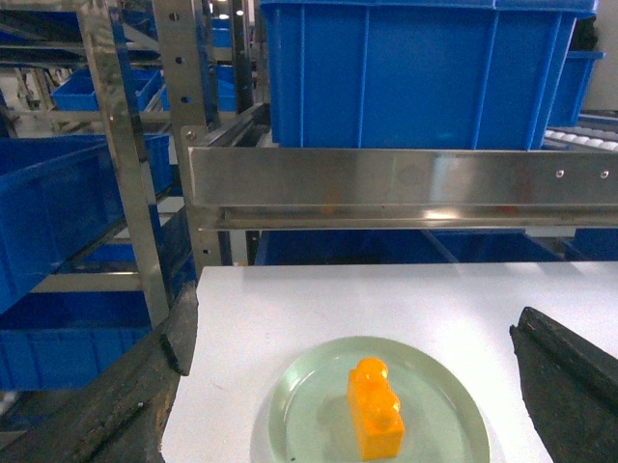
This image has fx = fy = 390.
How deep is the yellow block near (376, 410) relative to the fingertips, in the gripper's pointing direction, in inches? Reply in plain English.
Looking down the gripper's axis, the fingertips are behind the yellow block near (376, 410) by 4.6in.
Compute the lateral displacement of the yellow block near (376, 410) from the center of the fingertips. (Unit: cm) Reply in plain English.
Taken left-right from the claw, the yellow block near (376, 410) is located 3.7cm right.
